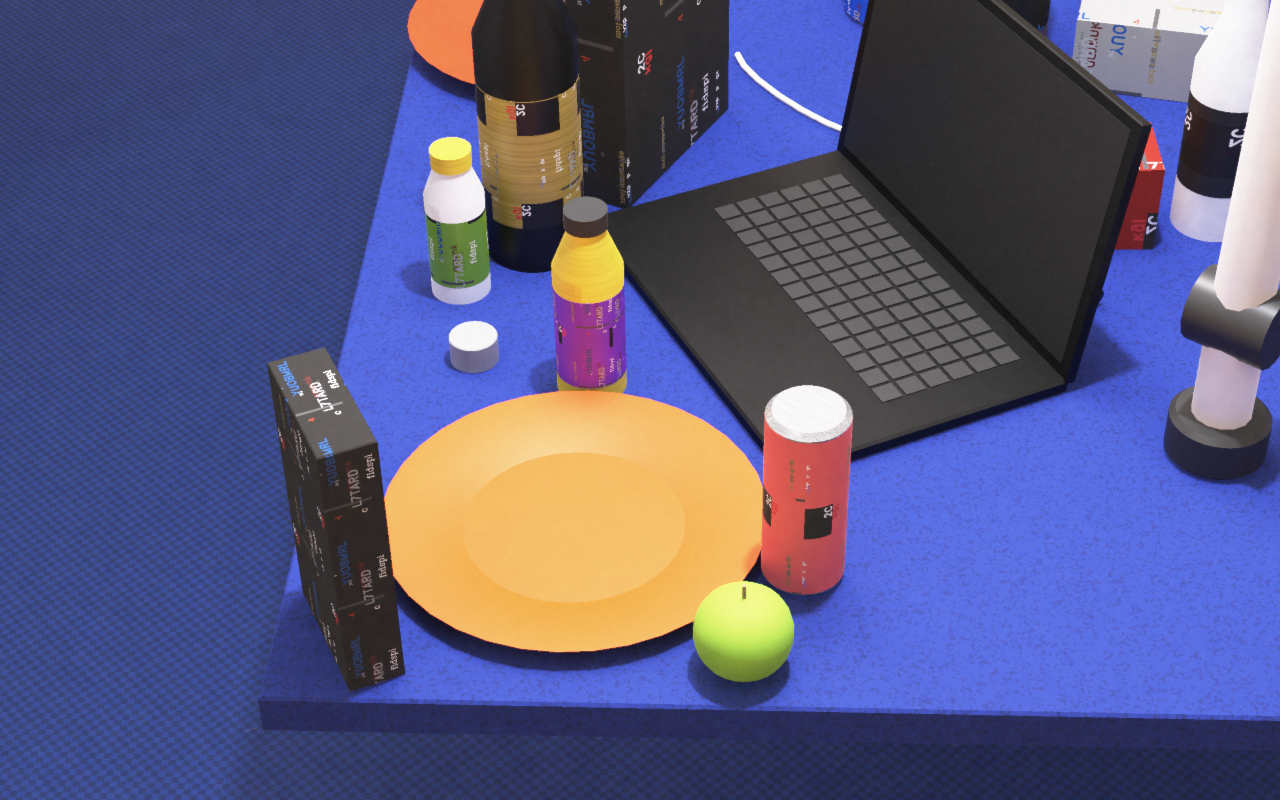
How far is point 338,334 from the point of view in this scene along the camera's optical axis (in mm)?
2968

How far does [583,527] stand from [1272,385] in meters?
0.501

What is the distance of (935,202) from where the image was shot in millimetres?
1663

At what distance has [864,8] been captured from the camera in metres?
1.943

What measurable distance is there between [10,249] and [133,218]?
0.177m

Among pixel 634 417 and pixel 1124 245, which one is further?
pixel 1124 245

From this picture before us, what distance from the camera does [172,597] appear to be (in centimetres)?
258.3

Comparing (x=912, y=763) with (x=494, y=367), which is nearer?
(x=494, y=367)

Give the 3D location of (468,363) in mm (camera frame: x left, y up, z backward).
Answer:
(122, 26, -1579)

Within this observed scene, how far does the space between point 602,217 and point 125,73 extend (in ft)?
7.266

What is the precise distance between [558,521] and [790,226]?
1.191 ft

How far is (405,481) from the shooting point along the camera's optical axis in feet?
4.835

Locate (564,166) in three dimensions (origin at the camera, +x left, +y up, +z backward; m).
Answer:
(0.055, 0.171, -1.630)

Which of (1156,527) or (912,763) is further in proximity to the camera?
(912,763)

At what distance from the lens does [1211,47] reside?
1.613m

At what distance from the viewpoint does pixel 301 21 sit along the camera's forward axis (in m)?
3.623

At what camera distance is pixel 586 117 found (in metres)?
1.706
